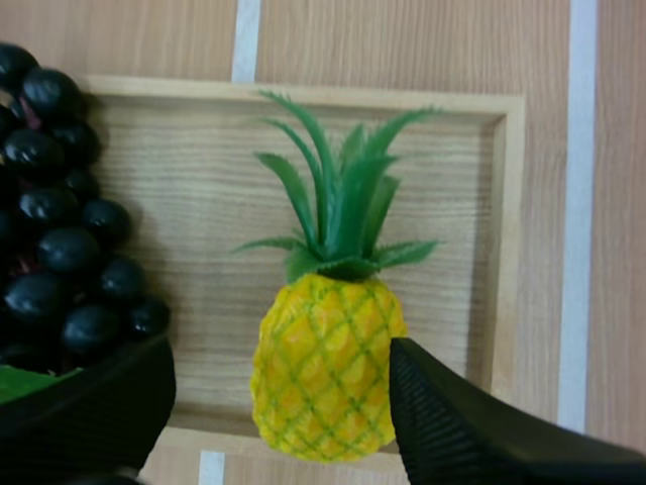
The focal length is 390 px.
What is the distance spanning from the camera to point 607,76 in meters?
0.183

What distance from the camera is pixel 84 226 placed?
0.166 m

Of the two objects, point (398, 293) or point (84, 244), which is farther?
point (398, 293)

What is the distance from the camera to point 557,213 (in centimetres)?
18.2

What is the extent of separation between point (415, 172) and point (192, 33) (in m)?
0.136

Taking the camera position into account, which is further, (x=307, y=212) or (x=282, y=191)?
(x=282, y=191)

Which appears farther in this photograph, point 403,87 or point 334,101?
point 403,87

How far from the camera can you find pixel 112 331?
0.153m

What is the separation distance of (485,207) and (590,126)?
0.216ft

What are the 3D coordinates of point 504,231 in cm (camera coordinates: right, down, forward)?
(7.4, -0.6, 16.1)

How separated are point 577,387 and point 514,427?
0.147 meters

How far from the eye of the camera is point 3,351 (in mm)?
141

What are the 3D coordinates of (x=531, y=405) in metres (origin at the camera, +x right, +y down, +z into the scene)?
(0.095, 0.073, 0.179)

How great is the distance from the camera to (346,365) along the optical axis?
12.3 cm

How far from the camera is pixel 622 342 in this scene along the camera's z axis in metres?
0.177

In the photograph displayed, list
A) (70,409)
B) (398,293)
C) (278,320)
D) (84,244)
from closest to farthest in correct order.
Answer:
(70,409), (278,320), (84,244), (398,293)

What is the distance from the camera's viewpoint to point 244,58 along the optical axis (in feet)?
0.652

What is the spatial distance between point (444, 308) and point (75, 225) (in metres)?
0.162

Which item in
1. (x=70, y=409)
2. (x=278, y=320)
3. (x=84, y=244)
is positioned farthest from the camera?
(x=84, y=244)

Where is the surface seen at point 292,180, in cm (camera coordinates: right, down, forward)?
(-1.2, -2.3, 13.7)

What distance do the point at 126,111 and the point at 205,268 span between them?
0.088 meters

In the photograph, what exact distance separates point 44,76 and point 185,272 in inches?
3.97

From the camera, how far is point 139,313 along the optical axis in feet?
0.546
